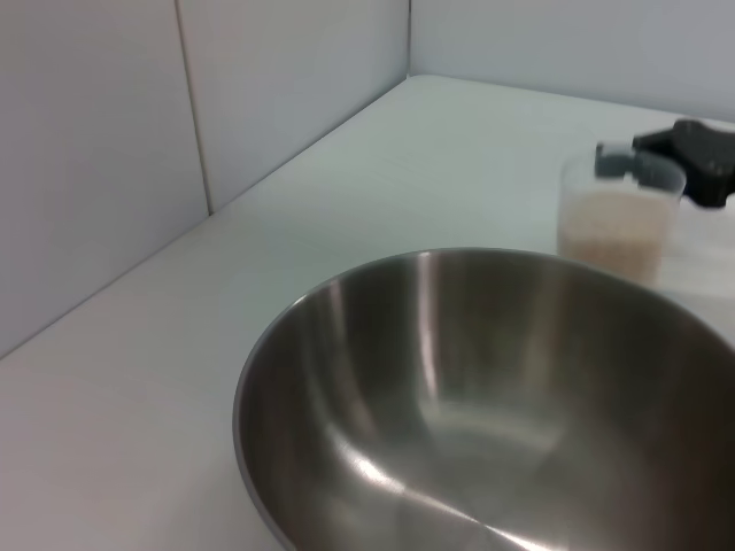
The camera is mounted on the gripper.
Kindly provide the distance between the surface at x=218, y=300 and the surface at x=195, y=420. I need it in cm. Roughly is fine.
Answer: Close to 11 cm.
Find the distance between the surface at x=71, y=36 and the camera. I need it in cm. Roughly is fine.
Answer: It's roughly 42 cm from the lens.
the surface at x=182, y=257 or the cup nearer to camera
Answer: The cup is nearer.
Point to a bowl, then give the depth in cm.
Answer: x=482, y=402, 39 cm
